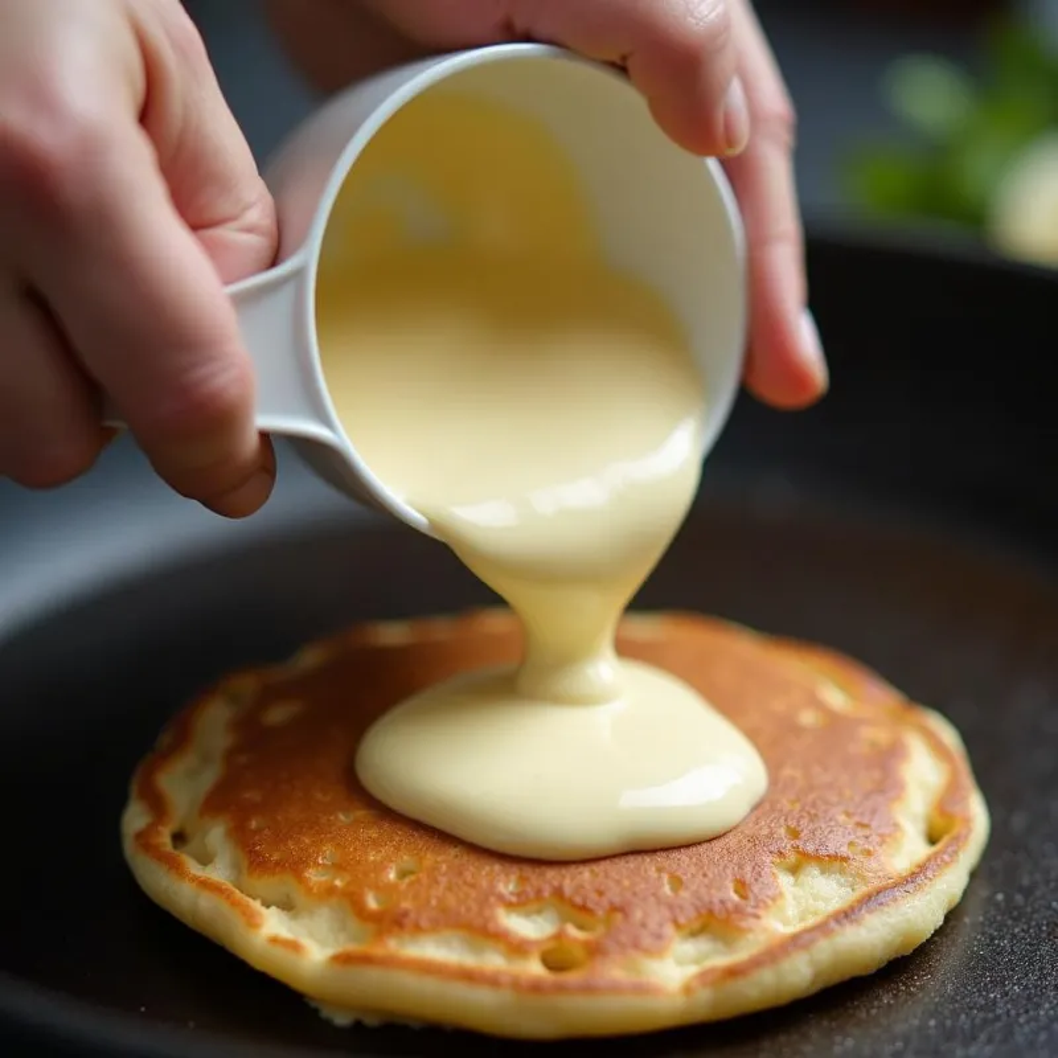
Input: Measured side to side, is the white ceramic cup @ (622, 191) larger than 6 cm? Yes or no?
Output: yes
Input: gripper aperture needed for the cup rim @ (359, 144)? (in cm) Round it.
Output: roughly 7 cm
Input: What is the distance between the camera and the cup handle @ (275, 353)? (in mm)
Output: roughly 336 mm
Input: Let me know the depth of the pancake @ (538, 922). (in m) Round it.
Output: roughly 0.34 m
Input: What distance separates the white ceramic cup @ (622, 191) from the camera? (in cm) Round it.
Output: roughly 40 cm
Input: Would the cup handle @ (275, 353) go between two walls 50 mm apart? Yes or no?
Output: yes
